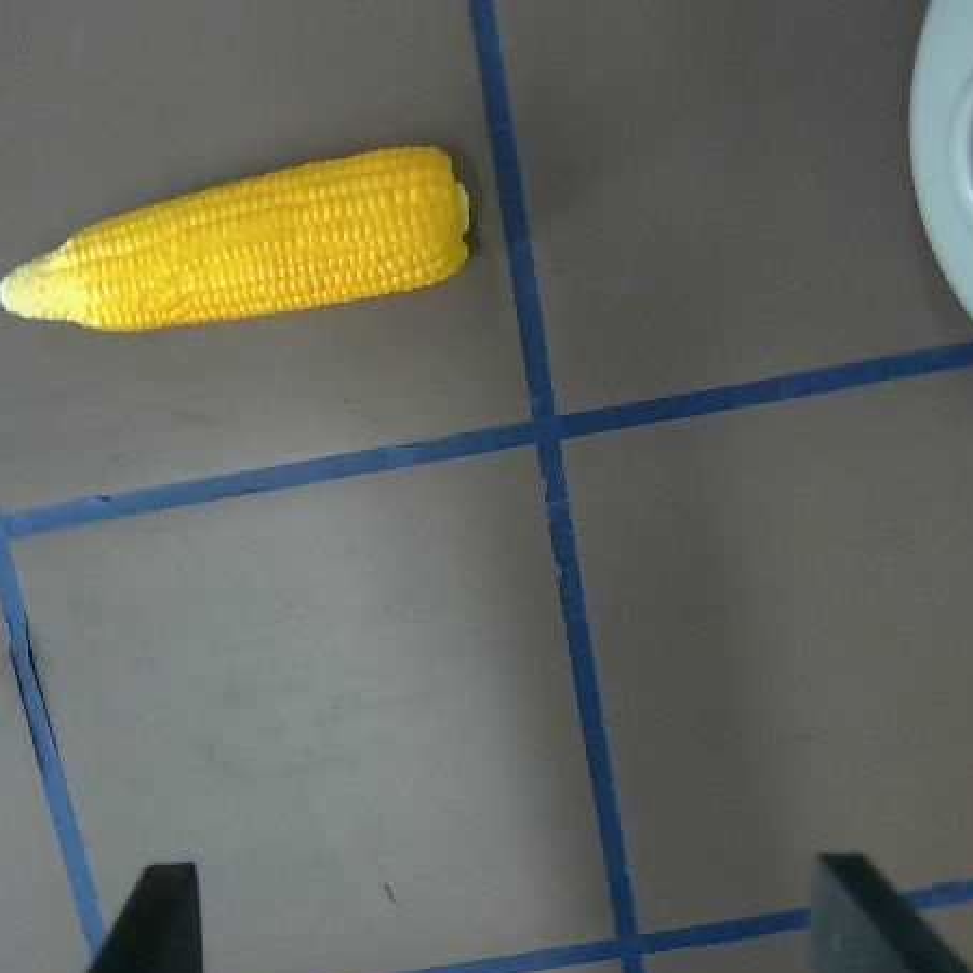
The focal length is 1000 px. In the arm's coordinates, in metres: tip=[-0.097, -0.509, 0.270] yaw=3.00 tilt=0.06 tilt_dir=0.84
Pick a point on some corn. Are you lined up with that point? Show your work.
Corn: pixel (366, 225)
Where the gripper would land: (469, 559)
Error right in the image ≈ -0.038 m
Error up in the image ≈ 0.131 m
Image right, in the arm's axes = (cos(yaw), sin(yaw)) = (cos(3.00), sin(3.00)) = (-0.990, 0.141)
Image up, in the arm's axes = (-sin(yaw), cos(yaw)) = (-0.141, -0.990)
Move = error right × image right + error up × image up = -0.038 × (-0.990, 0.141) + 0.131 × (-0.141, -0.990) = (0.019, -0.135) m
Target = tip + move = (-0.097, -0.509) + (0.019, -0.135) = (-0.078, -0.644) m
Distance to move = √(0.019² + (-0.135)²) = 0.136 m
Lined up (within 0.02 m)? 0.136 ≥ 0.02, so no
